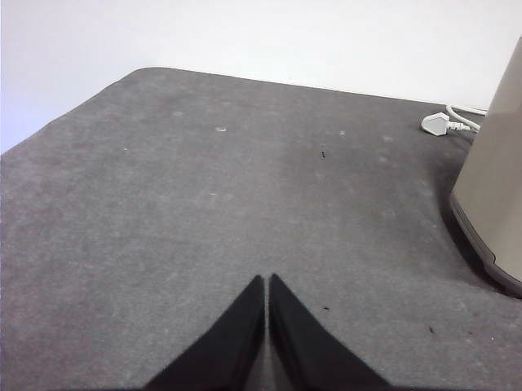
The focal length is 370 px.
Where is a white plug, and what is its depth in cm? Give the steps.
Location: (435, 124)
Edges: (442, 112), (446, 133)
Size in pixels = sqrt((446 - 442)^2 + (133 - 112)^2) = 21 px
True size: about 3.2 cm
Distance from the camera = focal length * true size / size in pixels = 370 * 3.2 / 21 = 56.4 cm
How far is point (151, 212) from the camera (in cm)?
34.4
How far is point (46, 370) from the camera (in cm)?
21.2
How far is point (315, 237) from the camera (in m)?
0.336
